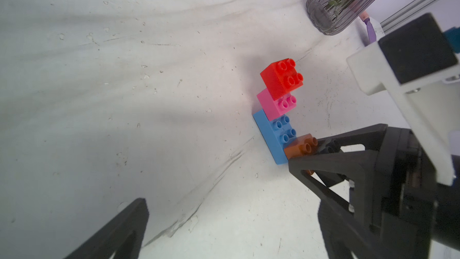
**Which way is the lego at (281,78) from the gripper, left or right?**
right

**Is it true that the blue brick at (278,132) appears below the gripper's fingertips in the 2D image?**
no

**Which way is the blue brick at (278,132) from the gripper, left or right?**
right

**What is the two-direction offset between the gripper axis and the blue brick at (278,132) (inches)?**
right 1.9 in and down 1.0 in

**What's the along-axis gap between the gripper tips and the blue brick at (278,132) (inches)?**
roughly 4.1 in

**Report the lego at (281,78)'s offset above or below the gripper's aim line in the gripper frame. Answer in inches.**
up 1.4 in

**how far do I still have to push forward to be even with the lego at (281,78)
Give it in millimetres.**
roughly 108 mm

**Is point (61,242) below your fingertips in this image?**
yes

